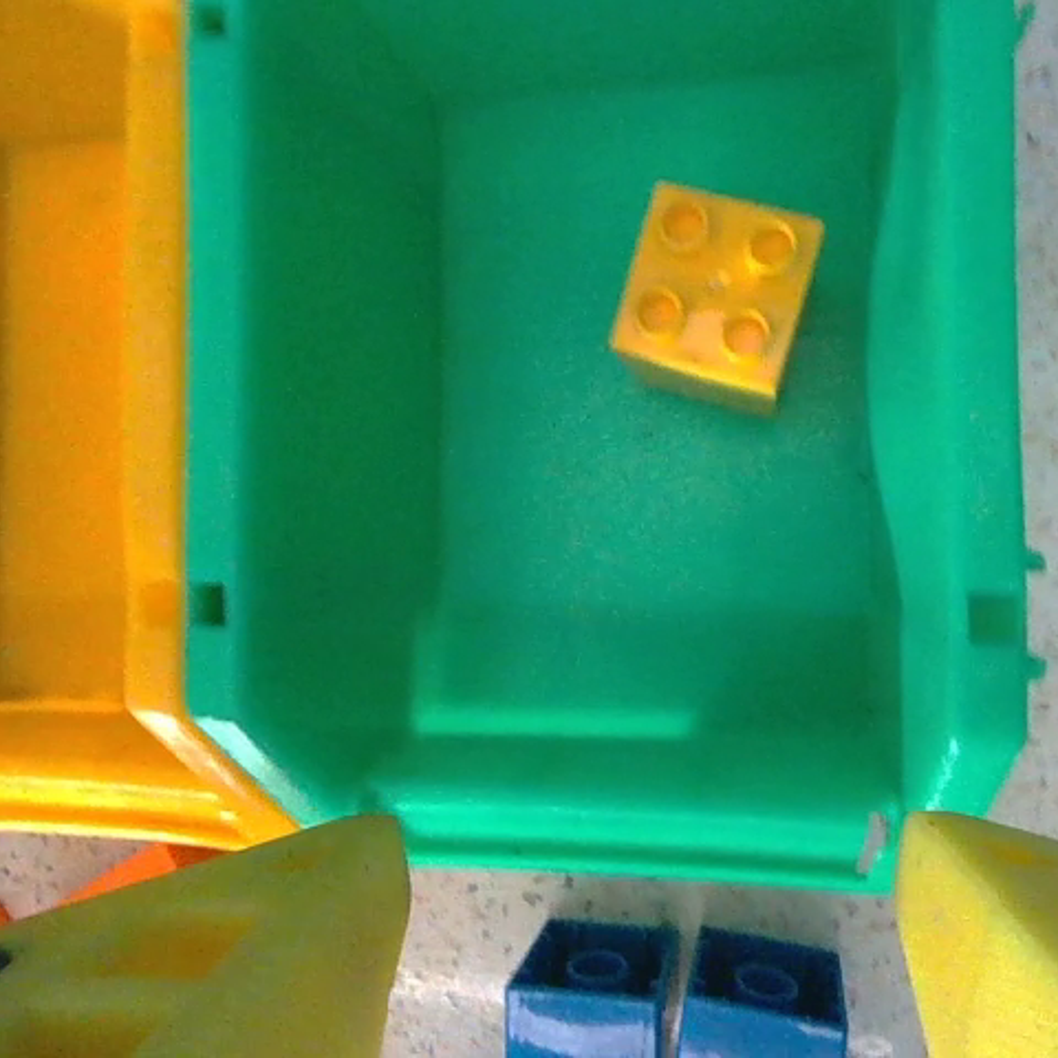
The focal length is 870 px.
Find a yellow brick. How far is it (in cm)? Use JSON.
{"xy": [719, 274], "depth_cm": 15.6}
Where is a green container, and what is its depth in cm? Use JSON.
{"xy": [543, 607], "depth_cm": 19.9}
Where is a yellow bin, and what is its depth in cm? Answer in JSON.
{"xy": [58, 721], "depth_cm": 19.0}
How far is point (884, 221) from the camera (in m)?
0.15
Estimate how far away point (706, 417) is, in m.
0.19
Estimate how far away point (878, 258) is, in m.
0.16
